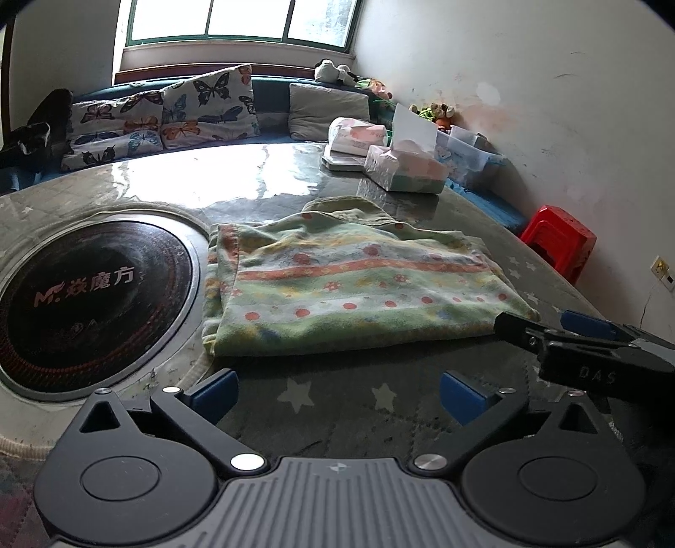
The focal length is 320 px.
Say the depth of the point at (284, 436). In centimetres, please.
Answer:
Looks like 17.4 centimetres.
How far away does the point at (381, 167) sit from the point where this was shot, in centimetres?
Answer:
Estimated at 48.4 centimetres.
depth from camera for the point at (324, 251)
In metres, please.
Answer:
About 0.283 metres from the camera.
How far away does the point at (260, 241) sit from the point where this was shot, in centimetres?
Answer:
Depth: 27.9 centimetres.
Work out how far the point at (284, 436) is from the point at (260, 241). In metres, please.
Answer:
That's roughly 0.175 metres.
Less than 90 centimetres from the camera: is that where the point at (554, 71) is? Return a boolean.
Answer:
False
